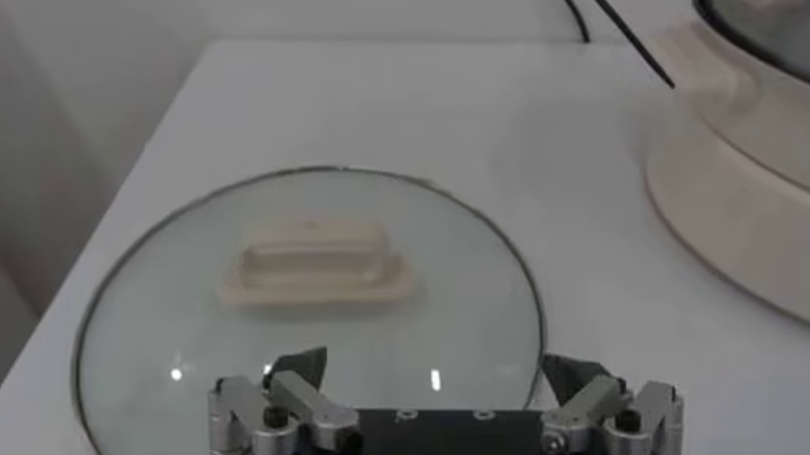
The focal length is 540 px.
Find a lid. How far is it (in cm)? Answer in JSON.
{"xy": [428, 319], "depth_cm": 34.1}
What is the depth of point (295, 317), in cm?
33.5
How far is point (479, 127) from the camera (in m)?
0.521
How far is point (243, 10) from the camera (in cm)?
61.9
